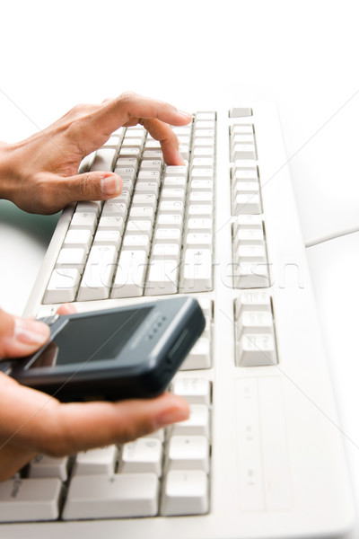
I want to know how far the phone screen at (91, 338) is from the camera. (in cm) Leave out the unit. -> 32.7
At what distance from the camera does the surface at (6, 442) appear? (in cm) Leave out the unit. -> 30.9
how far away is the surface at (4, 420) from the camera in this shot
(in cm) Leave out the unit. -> 30.4
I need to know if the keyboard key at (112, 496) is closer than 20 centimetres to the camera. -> No
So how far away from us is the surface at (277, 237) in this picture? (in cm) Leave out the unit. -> 41.0
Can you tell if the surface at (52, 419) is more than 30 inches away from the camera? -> No
